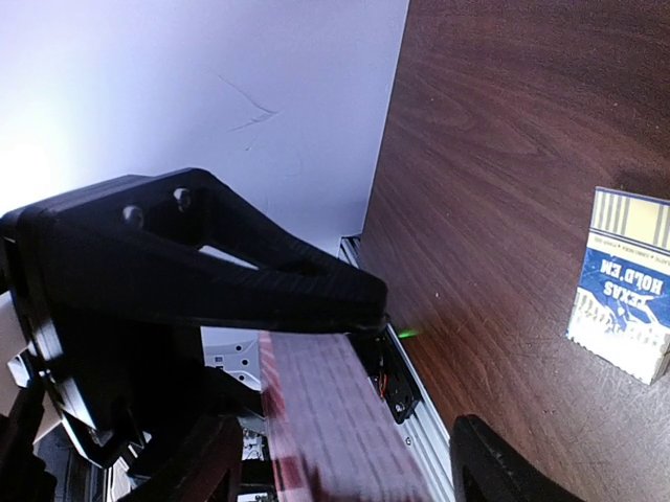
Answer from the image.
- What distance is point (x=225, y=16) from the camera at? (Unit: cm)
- 36.4 cm.
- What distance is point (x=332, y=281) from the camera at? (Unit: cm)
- 8.0 cm.
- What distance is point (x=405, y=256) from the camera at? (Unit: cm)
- 41.1 cm.
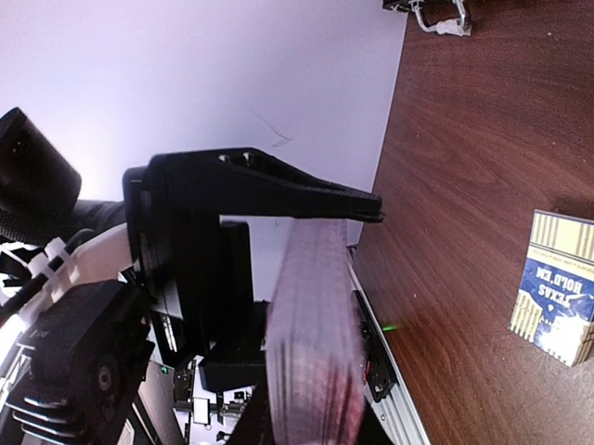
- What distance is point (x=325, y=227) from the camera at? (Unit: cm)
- 10.8 cm.
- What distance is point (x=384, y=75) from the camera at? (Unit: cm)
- 45.7 cm.
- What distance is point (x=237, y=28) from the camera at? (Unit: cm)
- 41.7 cm.
